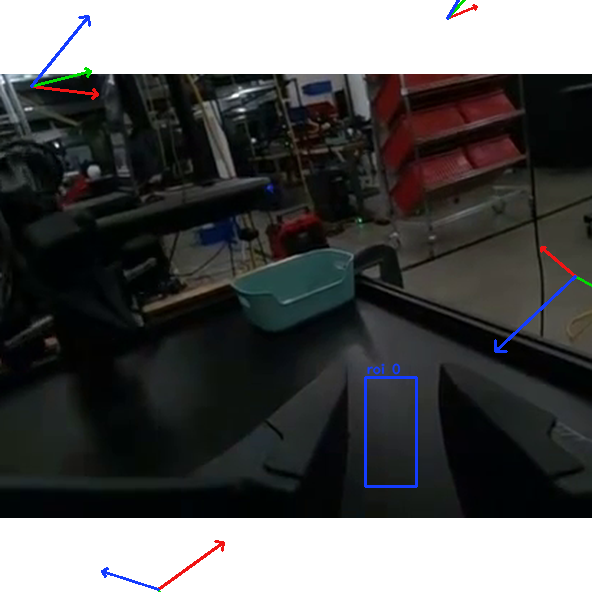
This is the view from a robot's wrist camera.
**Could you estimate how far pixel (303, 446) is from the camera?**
Approx. 6.5 cm.

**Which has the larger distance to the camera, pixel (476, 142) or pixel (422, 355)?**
Pixel (476, 142).

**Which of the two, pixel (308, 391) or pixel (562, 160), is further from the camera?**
Pixel (562, 160).

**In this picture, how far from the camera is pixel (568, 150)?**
Approx. 356.4 cm.

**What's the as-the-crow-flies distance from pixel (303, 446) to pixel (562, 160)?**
Approx. 435.1 cm.

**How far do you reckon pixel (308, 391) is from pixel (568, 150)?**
Approx. 428.5 cm.

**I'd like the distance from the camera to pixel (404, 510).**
Approx. 28.1 cm.

